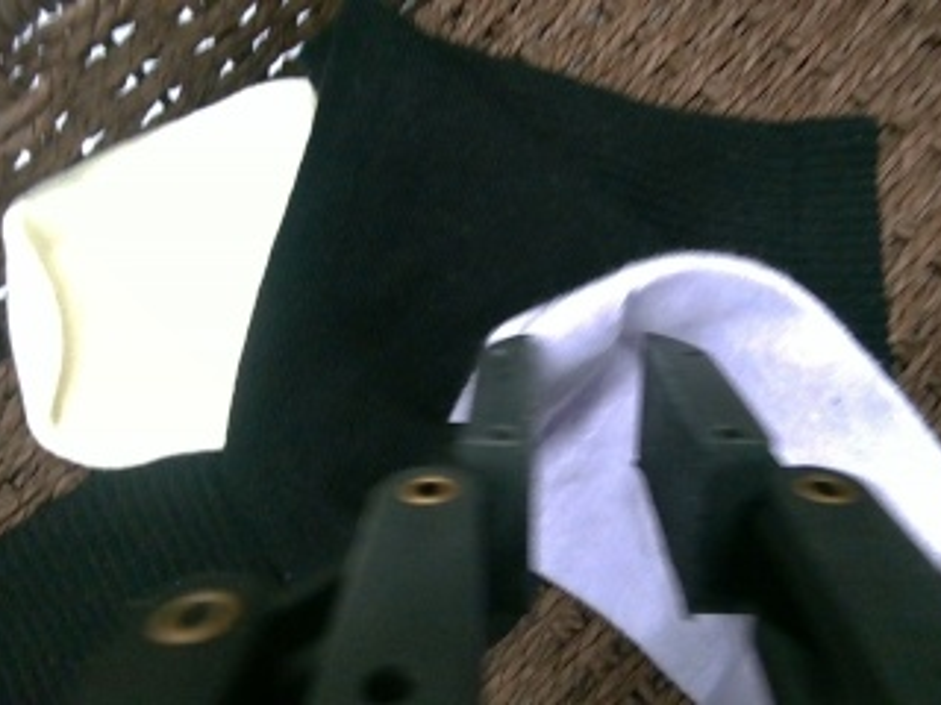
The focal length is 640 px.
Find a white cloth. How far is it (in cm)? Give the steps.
Location: (142, 233)
Edge pixels: (76, 463), (171, 123)
Apparent size = √((171 - 76)² + (463 - 123)²) = 353 px
Actual size ≈ 8.0 cm
Distance = focal length × actual size / apparent size = 640 × 8.0 / 353 = 14.5 cm
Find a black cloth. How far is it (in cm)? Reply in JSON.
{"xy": [495, 180], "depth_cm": 13.2}
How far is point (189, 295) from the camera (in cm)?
14.6
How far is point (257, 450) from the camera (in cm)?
13.9
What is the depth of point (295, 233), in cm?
13.4
